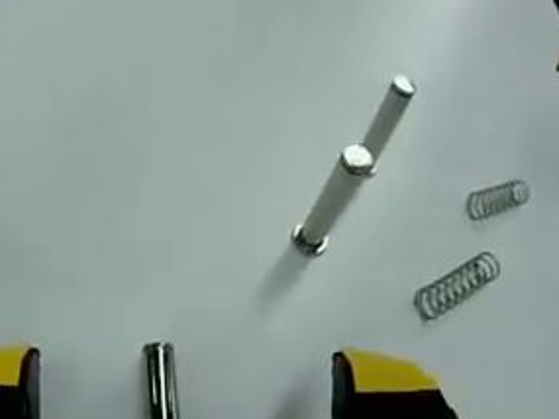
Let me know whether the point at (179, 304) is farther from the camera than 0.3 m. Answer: no
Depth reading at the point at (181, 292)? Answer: ~0.163 m
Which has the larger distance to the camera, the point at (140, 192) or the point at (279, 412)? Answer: the point at (140, 192)
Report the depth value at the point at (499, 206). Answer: ~0.233 m
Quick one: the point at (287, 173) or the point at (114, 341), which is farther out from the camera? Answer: the point at (287, 173)
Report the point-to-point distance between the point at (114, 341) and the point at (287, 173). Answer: ~0.117 m
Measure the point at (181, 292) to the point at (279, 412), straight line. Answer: ~0.063 m
